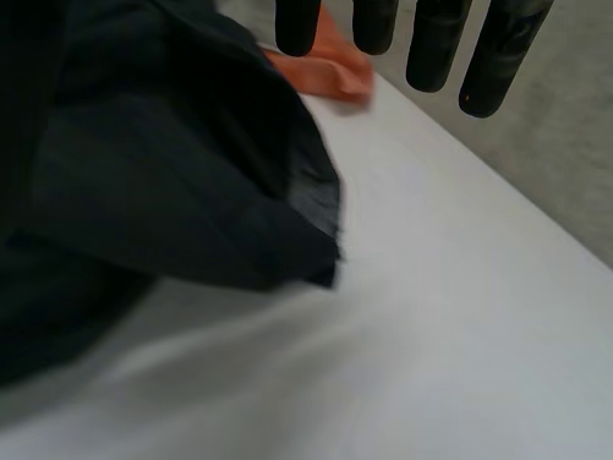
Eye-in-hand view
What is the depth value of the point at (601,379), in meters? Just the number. 0.399
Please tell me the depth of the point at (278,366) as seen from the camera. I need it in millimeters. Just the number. 255
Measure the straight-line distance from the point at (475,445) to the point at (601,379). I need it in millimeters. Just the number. 184
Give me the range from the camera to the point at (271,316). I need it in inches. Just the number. 11.0
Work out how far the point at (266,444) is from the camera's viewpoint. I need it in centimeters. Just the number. 22.1
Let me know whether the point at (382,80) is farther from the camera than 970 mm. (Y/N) N
